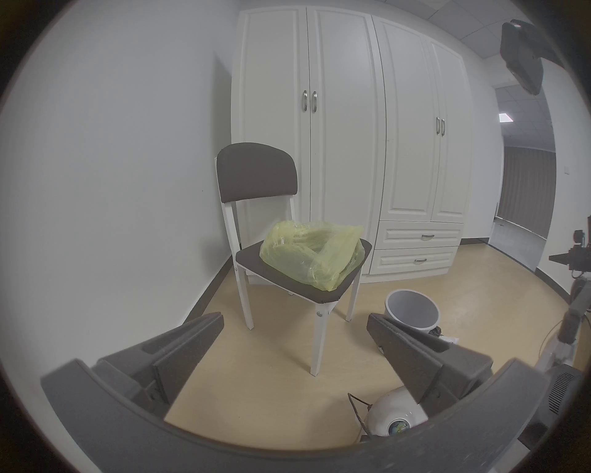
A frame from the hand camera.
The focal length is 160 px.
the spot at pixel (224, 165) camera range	443 millimetres
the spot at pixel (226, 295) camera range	914 millimetres
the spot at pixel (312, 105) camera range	631 millimetres
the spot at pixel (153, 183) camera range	461 millimetres
